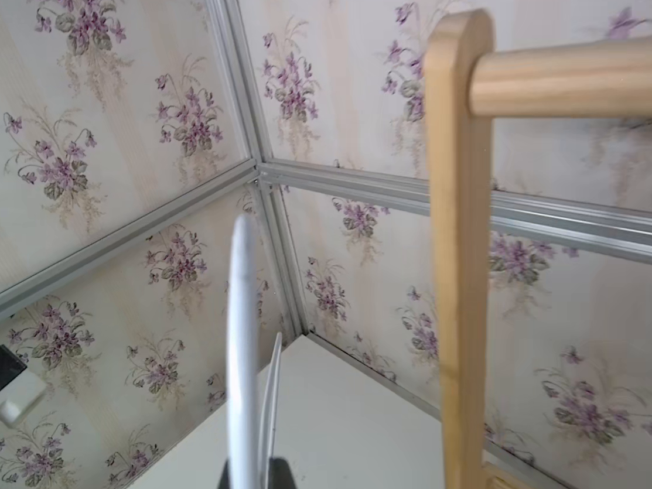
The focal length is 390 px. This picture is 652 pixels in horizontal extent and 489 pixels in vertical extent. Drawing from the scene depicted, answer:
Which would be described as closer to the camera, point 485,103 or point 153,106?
point 485,103

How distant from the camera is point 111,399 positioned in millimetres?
644

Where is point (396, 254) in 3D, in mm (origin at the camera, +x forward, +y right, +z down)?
(655, 104, 16)

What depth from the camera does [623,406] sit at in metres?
0.52

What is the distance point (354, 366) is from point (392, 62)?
548 mm

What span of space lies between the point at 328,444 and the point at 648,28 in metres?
0.62

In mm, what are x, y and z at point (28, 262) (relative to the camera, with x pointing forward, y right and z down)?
(500, -429, 23)

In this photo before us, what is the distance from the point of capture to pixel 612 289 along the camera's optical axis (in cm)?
47.6

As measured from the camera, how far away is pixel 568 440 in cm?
58.7

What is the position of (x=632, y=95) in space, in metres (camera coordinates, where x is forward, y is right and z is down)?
(0.182, 0.118, -0.054)

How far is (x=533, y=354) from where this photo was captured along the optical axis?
22.45 inches

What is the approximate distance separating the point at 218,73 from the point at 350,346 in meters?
0.56

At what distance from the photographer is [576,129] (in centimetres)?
43.2

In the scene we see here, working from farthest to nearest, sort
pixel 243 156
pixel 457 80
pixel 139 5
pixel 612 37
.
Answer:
pixel 243 156, pixel 139 5, pixel 612 37, pixel 457 80

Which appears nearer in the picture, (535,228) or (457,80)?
(457,80)

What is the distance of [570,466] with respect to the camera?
0.60 m

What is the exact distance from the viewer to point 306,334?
3.065ft

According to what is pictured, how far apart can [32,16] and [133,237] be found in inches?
11.81

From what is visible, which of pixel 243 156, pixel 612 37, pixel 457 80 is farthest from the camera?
pixel 243 156

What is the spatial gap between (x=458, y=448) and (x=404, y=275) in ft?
1.08

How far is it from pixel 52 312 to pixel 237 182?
0.36 meters

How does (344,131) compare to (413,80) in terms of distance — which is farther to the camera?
(344,131)

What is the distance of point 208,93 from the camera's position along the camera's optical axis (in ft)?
2.13
